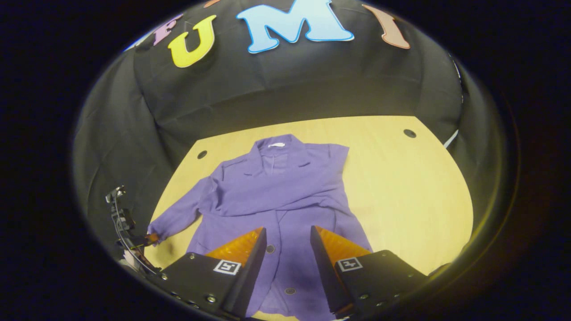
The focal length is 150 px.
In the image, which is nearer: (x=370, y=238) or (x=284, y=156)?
(x=370, y=238)

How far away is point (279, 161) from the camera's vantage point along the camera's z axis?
41.9 cm

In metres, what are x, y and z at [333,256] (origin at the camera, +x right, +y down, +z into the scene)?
(0.034, 0.075, 0.079)

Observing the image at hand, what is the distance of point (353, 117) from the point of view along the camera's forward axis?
517 mm

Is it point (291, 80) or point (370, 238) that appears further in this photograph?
point (291, 80)

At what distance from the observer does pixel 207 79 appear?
0.427m

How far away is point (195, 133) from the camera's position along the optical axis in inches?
26.98

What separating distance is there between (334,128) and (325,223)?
1.262 feet

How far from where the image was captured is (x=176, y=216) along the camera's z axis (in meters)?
0.328

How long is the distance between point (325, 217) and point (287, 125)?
44.7 cm

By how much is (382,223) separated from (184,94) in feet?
2.918

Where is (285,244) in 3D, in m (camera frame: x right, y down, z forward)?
(-0.001, 0.171, 0.230)

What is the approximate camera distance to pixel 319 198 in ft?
0.906

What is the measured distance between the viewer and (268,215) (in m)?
0.288

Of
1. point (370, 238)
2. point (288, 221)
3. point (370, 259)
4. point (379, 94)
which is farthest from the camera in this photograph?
point (379, 94)

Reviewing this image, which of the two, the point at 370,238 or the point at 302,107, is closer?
the point at 370,238

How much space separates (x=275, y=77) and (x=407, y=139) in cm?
52.6

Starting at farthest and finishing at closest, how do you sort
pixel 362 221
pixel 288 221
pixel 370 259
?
pixel 288 221 → pixel 362 221 → pixel 370 259

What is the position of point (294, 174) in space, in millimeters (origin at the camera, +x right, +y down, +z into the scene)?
(20, 28, 353)

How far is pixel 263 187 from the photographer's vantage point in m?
0.343

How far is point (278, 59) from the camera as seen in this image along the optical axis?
0.358 m

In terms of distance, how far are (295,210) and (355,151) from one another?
0.255 metres

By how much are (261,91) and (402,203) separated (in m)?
0.592
